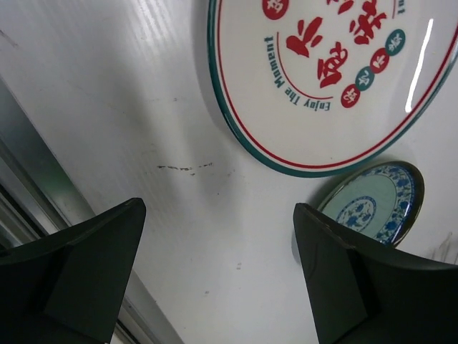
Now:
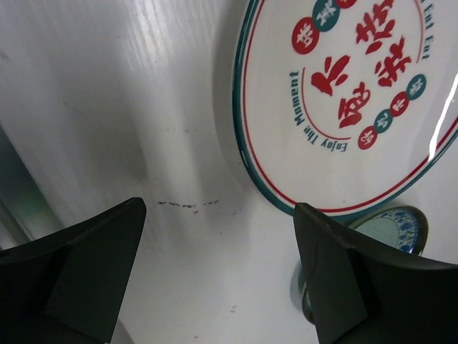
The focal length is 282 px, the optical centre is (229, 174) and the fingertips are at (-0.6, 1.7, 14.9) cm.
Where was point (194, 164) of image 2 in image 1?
[185, 129]
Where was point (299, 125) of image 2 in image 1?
[279, 87]
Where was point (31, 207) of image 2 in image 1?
[56, 183]
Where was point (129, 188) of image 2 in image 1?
[132, 155]
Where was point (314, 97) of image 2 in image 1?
[291, 60]
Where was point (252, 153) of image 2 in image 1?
[235, 116]
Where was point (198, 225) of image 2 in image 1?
[196, 186]
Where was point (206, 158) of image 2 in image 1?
[195, 123]
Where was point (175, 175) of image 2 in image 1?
[169, 141]
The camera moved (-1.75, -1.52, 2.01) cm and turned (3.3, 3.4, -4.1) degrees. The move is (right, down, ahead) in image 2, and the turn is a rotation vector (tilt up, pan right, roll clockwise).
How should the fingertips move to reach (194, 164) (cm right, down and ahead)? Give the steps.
Same point in image 1: (185, 129)
Lens distortion: small
Corrected for the turn = (185, 129) rotated by (-3.3, -3.4, 4.1) degrees = (171, 141)
Disparity in x = 171 - 194 = -23 px
Pixels from centre = 171 - 229 = -58 px
Depth = (focal length × move right - pixels from centre × move ahead) / disparity = (282 × (-1.75) - (-58) × 2.01) / (-23) = (-493.5 - (-116.58)) / (-23) = -376.92 / (-23) = 16.4 cm
Right of the camera = (x - centre x) × depth / focal length = (194 - 229) × 16.4 / 282 = -2.0 cm
Down from the camera = (y - centre y) × depth / focal length = (164 - 174) × 16.4 / 282 = -0.6 cm
From the fingertips = (right, down, depth) - fingertips = (-2.0, -0.6, 16.4) - (-0.6, 1.7, 14.9) = (-1.4, -2.3, 1.5) cm
If I closed now, would that point be between the fingertips? no
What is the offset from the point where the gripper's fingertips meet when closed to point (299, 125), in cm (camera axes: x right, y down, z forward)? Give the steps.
Same point in image 1: (279, 87)
Lens distortion: small
Corrected for the turn = (279, 87) rotated by (-3.3, -3.4, 4.1) degrees = (267, 108)
Disparity in x = 267 - 299 = -32 px
Pixels from centre = 267 - 229 = 38 px
Depth = (focal length × move right - pixels from centre × move ahead) / disparity = (282 × (-1.75) - 38 × 2.01) / (-32) = (-493.5 - 76.38) / (-32) = -569.88 / (-32) = 17.8 cm
Right of the camera = (x - centre x) × depth / focal length = (299 - 229) × 17.8 / 282 = 4.4 cm
Down from the camera = (y - centre y) × depth / focal length = (125 - 174) × 17.8 / 282 = -3.1 cm
From the fingertips = (right, down, depth) - fingertips = (4.4, -3.1, 17.8) - (-0.6, 1.7, 14.9) = (5.0, -4.8, 2.9) cm
If I closed now, would that point be between the fingertips? no
